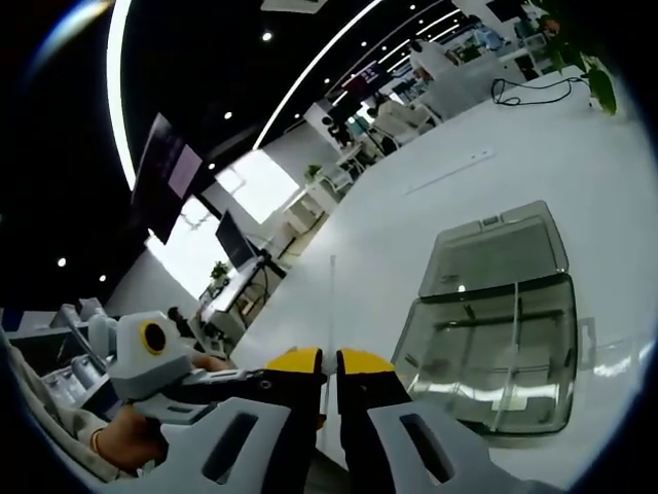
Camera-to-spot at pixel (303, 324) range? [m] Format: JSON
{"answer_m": 0.44}

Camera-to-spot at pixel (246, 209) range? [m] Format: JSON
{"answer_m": 4.90}

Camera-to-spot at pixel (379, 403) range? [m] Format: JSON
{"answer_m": 0.06}

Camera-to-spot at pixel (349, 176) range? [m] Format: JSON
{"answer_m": 3.47}

